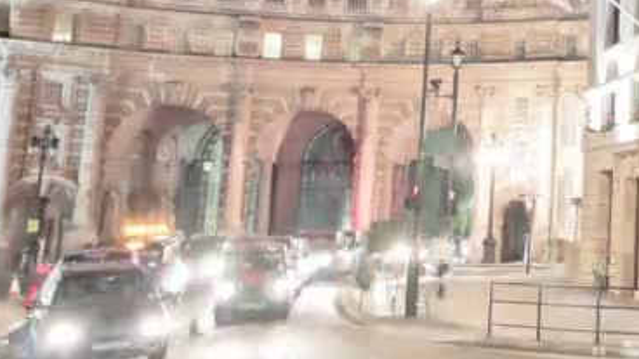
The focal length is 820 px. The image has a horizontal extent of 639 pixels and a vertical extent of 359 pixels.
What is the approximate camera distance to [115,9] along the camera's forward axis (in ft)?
168

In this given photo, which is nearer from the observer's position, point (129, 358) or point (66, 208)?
point (129, 358)

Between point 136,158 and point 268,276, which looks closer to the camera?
point 268,276

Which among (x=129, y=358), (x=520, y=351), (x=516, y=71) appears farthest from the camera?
(x=516, y=71)

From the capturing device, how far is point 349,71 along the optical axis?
5201 cm

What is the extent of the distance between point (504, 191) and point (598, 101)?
52.0 ft

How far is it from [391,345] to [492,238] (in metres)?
30.4

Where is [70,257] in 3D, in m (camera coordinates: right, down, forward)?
(-6.34, 1.98, 21.47)

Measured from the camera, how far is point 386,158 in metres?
51.9

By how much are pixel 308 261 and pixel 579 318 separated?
15.5 m

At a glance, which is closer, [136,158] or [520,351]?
[520,351]

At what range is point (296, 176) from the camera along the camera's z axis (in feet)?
186

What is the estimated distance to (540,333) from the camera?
19033 mm

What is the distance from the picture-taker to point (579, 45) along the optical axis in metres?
47.4

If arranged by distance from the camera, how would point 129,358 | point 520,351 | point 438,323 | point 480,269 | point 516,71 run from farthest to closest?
point 516,71 → point 480,269 → point 438,323 → point 520,351 → point 129,358

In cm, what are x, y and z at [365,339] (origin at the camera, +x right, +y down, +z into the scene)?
(104, 357, 1849)

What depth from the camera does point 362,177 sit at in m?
51.2

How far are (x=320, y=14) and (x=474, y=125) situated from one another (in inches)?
480

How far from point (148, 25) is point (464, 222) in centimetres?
2360

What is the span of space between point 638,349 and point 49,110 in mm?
41785

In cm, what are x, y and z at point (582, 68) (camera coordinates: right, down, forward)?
(1524, -643, 4651)

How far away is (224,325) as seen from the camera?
2139 cm

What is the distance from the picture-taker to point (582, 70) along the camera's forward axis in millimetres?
46544
